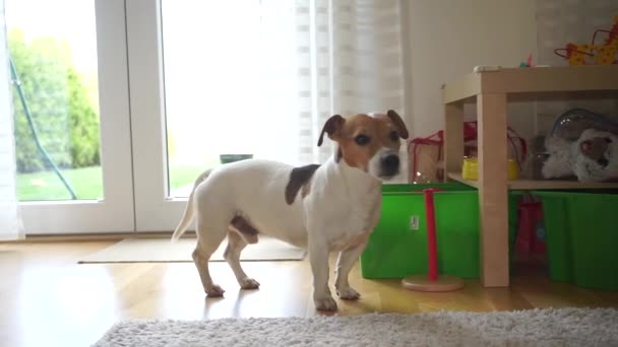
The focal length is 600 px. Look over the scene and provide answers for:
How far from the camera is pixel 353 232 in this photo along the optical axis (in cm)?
163

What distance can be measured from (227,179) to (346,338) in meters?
0.66

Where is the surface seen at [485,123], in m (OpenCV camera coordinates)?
(0.53, -0.15, 1.79)

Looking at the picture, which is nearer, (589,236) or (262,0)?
(589,236)

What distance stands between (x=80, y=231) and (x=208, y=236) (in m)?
1.37

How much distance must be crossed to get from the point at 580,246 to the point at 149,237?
184cm

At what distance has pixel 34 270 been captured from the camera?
7.14 feet

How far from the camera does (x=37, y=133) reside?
2924 mm

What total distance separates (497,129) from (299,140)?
0.91 metres

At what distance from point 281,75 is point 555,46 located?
1114 millimetres

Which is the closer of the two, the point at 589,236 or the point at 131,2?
the point at 589,236

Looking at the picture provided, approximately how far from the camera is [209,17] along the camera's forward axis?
2.80 m

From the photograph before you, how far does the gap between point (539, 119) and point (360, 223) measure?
1.19 metres

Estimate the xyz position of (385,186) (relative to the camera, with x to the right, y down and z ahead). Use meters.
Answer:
(0.28, 0.05, 2.16)

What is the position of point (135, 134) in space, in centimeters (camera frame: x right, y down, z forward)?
(-81, -18, 280)

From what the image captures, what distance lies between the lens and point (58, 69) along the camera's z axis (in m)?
2.88

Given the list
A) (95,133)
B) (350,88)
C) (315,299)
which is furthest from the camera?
(95,133)

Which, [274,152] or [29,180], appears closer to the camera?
[274,152]

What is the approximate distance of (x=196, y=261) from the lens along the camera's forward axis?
5.85 ft

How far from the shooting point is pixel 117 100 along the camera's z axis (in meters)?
2.78

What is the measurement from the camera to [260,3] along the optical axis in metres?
2.45

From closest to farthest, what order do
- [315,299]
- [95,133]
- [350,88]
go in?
[315,299] → [350,88] → [95,133]

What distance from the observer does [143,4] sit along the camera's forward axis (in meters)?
2.72
